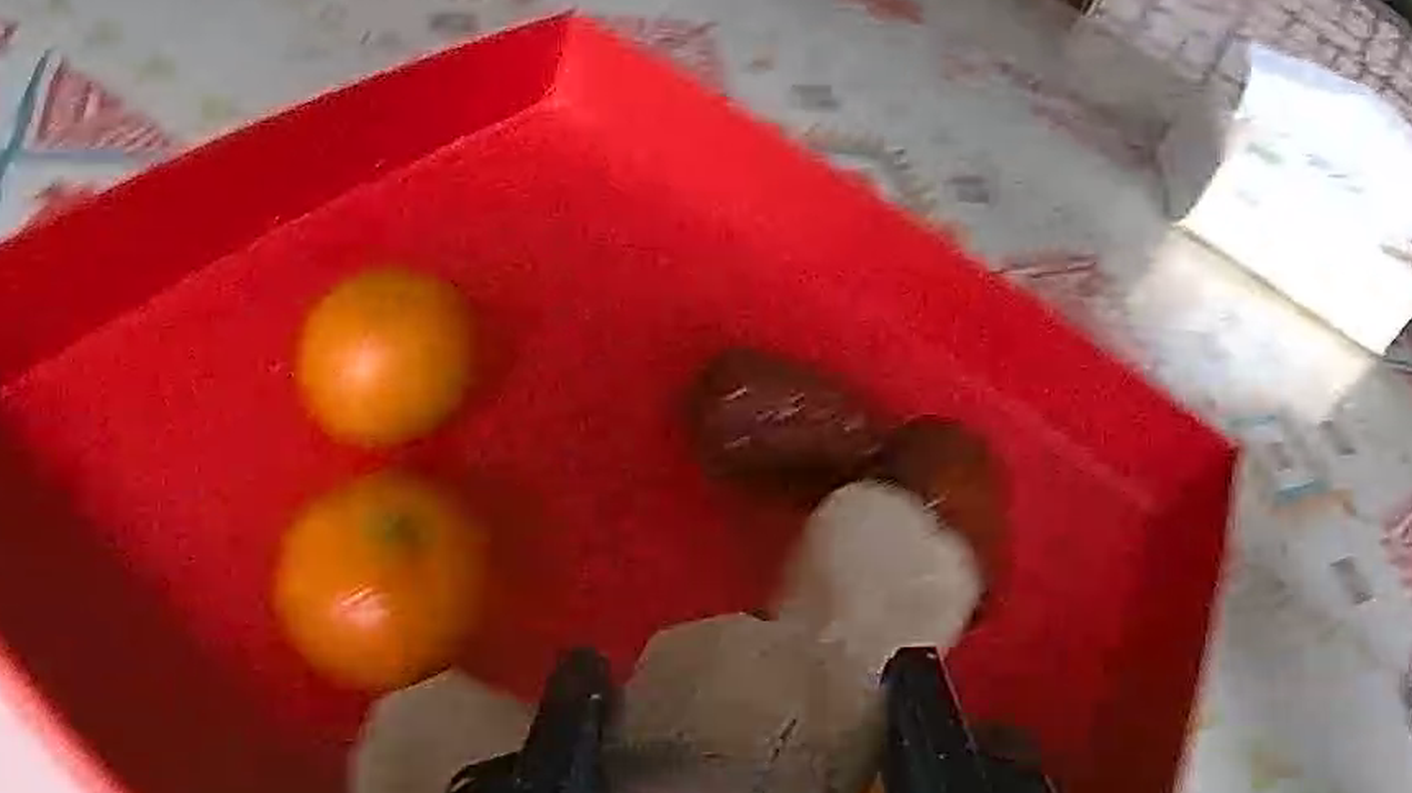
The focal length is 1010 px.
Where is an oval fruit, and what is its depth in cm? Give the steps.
Pixel: (384, 349)
Opposite edges: (383, 267), (383, 448)
Span in the image = 448 − 267 = 181 px
Actual span ≈ 3.4 cm
Depth = focal length × actual span / span in the image = 1010 × 3.4 / 181 = 19.0 cm
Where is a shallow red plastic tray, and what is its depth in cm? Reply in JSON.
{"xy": [82, 430], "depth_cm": 16.5}
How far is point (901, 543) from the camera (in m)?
0.184
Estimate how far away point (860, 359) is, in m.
0.268
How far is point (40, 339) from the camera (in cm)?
16.6
